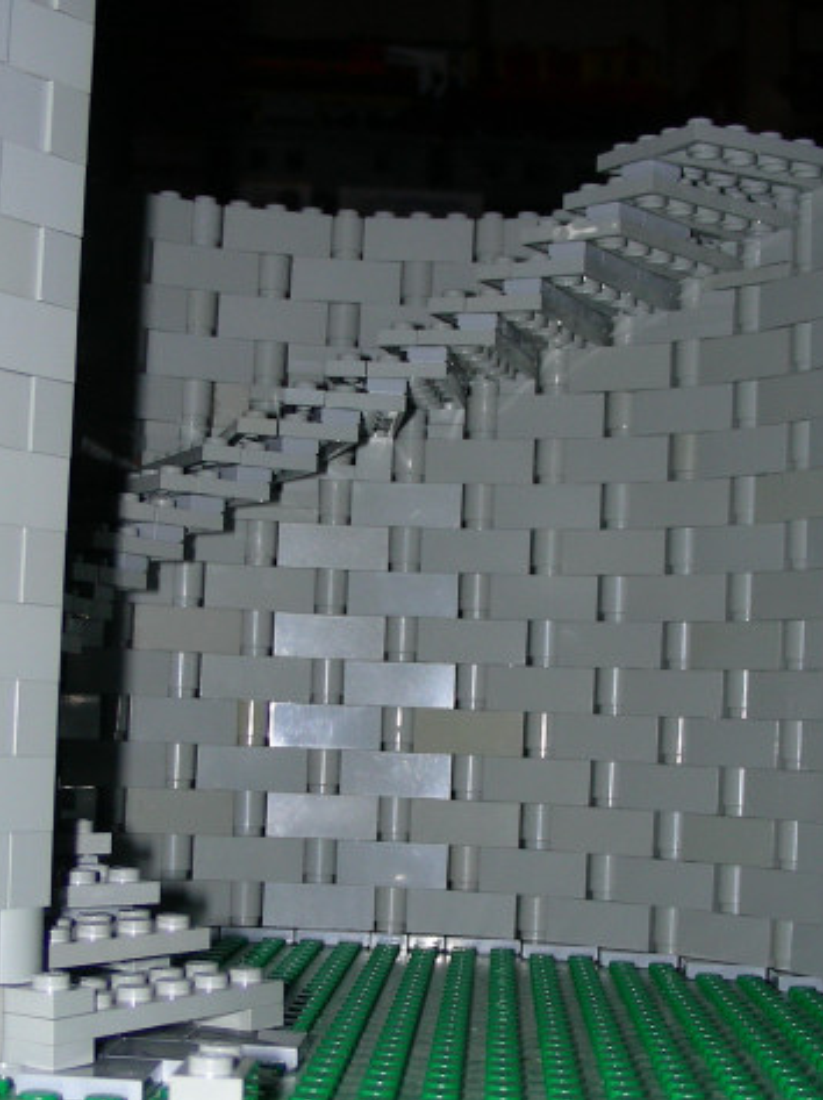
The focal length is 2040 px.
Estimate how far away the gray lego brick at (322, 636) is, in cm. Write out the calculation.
Edges: (273, 636), (384, 638)
Real size ≈ 2.4 cm
Size in the image = √((384 − 273)² + (638 − 636)²) = 111 px
Depth = focal length × real size / size in the image = 2040 × 2.4 / 111 = 44.1 cm
